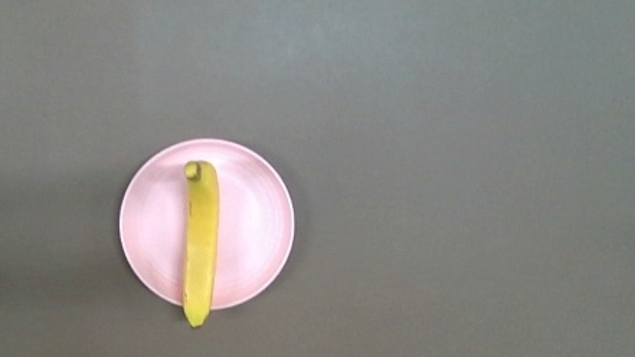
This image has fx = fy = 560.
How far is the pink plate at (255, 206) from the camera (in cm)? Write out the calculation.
Physical size ≈ 19.6 cm
Edges: (120, 223), (293, 223)
Size in pixels = 293 - 120 = 173 px
Depth = focal length · physical size / size in pixels = 560 · 19.6 / 173 = 63.4 cm
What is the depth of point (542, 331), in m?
0.697
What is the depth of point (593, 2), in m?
0.623
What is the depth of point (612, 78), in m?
0.640
